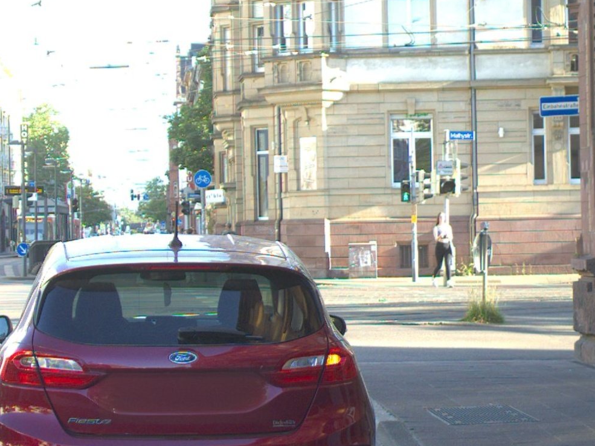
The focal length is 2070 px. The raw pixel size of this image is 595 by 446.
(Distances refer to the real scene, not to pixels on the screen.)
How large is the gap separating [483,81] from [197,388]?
168 ft

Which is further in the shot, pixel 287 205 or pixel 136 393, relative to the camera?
pixel 287 205

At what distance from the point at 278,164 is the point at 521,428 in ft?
170

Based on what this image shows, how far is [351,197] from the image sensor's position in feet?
194

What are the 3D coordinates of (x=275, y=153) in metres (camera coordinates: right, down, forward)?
(-0.72, -2.20, 66.11)

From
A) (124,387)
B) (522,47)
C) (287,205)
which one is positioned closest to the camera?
(124,387)

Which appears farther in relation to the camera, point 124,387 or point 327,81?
point 327,81

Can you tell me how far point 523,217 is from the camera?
58.6 m

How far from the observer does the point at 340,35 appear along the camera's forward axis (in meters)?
58.5

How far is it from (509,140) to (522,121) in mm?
656

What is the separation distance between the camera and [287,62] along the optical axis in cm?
5988

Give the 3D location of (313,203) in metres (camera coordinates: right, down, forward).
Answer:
(0.47, -0.58, 59.87)

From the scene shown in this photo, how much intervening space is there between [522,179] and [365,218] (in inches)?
181

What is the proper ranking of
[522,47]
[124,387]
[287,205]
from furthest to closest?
[287,205]
[522,47]
[124,387]

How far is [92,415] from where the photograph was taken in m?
8.15

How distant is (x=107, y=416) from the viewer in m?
8.12

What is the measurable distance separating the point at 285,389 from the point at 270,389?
0.06 m

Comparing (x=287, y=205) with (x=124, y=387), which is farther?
(x=287, y=205)

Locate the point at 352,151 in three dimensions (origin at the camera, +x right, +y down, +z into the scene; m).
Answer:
(1.57, -2.03, 59.11)

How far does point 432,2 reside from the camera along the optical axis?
59531mm

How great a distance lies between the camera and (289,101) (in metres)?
60.0

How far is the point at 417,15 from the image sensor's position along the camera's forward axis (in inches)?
2340

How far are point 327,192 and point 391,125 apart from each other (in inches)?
105
